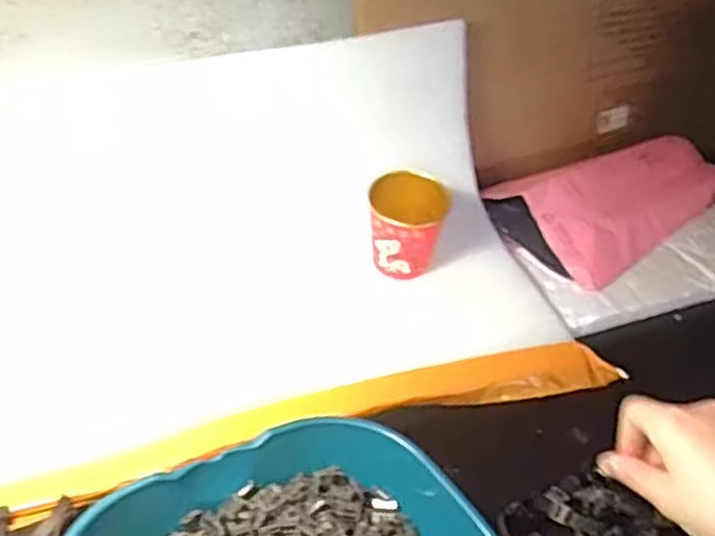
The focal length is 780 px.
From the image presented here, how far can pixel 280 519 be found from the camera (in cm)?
43.5

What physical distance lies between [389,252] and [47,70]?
303 mm

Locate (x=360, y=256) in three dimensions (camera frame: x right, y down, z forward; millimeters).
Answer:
(3, -11, 696)

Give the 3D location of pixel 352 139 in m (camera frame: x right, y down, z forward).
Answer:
(-0.005, -0.112, 0.683)

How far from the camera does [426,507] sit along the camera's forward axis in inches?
17.27

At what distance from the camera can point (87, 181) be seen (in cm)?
65.2

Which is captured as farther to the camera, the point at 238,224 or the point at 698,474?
the point at 238,224

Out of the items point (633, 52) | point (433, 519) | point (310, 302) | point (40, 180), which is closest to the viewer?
point (433, 519)

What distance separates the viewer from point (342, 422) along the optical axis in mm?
452

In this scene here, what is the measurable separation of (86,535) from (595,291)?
1.557ft

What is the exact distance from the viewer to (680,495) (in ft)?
1.304

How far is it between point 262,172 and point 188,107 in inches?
3.23

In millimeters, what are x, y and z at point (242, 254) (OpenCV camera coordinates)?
(-102, -12, 697)

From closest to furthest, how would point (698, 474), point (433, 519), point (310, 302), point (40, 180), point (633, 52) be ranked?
1. point (698, 474)
2. point (433, 519)
3. point (40, 180)
4. point (310, 302)
5. point (633, 52)

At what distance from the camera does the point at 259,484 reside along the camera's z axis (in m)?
0.452

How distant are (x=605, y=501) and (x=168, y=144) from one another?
1.446ft

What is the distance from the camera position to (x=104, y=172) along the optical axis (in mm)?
656

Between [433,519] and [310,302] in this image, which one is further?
[310,302]

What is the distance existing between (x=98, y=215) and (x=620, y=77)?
57.3cm

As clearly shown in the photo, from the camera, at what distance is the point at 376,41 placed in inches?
26.10

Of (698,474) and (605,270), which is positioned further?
(605,270)

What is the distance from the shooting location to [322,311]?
70.0cm

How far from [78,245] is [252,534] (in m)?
0.339
